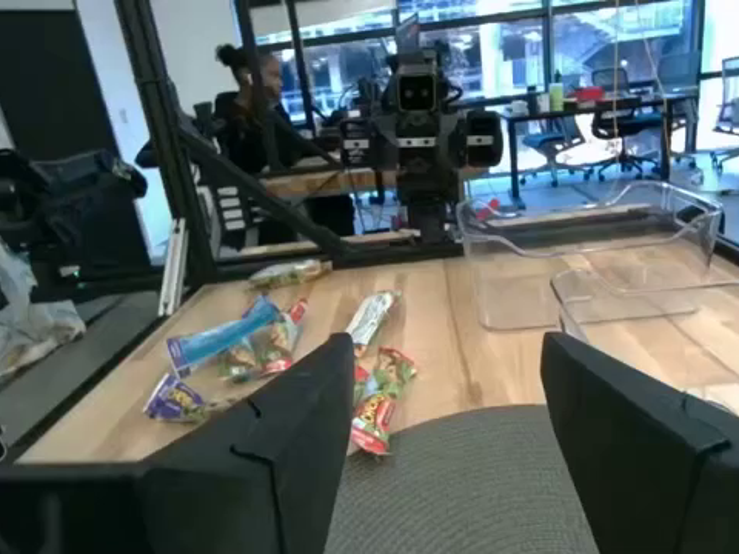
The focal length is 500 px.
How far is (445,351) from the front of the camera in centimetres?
49.2

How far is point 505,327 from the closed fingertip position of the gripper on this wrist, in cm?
42.8

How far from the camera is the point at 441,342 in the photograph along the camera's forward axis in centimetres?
51.1

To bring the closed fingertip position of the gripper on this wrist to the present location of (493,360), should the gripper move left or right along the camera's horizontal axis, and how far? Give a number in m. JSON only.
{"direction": "right", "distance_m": 0.096}

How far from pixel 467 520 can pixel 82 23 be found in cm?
367.7

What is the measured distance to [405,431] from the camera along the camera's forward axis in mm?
385

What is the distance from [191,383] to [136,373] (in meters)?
0.08

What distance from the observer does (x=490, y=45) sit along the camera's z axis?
3.76 meters

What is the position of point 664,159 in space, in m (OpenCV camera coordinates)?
(2.374, -0.948, 3.825)

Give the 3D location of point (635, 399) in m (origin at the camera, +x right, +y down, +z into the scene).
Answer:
(0.039, 0.018, 0.070)

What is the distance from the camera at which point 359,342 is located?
510mm

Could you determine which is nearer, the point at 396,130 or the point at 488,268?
the point at 396,130

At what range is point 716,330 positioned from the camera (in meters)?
0.44

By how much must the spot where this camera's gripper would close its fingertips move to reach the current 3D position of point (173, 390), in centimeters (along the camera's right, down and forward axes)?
(-19.1, 8.1, 34.8)

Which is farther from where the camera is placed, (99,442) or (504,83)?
(504,83)

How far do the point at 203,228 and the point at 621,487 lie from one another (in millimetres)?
765

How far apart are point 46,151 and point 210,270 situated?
2853mm

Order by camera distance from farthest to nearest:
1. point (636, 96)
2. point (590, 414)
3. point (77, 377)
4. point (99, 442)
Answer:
point (636, 96)
point (77, 377)
point (99, 442)
point (590, 414)

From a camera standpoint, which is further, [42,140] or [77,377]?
[42,140]

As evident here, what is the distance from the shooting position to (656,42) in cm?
364.5

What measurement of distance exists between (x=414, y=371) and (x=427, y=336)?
70mm

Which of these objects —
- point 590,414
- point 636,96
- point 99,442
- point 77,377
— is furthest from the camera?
point 636,96

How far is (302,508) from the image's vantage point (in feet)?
0.24

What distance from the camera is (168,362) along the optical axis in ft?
1.85

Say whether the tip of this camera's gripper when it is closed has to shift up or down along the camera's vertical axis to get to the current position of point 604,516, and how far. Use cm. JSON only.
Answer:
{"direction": "down", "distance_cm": 2.1}

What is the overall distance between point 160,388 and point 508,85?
394.1 cm

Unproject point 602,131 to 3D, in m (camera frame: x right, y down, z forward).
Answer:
(1.871, -1.166, 3.856)
